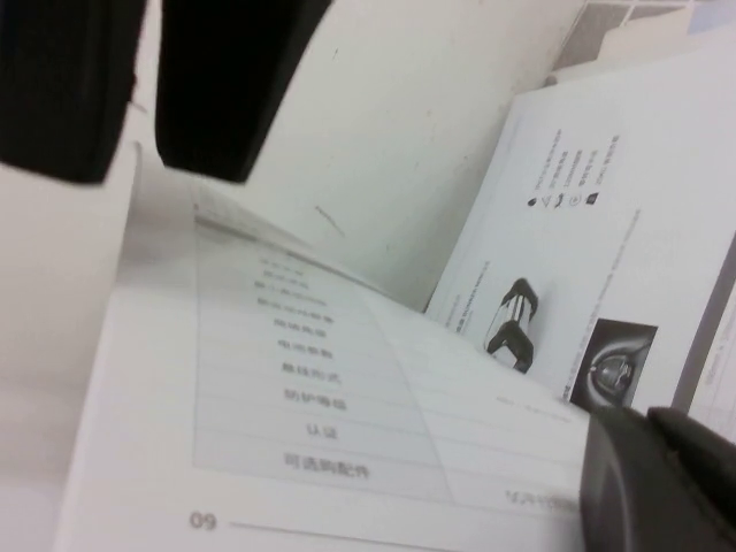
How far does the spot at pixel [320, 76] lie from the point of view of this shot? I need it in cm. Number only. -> 39.3
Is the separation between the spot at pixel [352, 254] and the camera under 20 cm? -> No
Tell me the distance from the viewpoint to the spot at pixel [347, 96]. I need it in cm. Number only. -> 40.2
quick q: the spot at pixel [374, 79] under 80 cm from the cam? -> Yes
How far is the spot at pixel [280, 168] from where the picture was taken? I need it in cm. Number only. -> 40.1
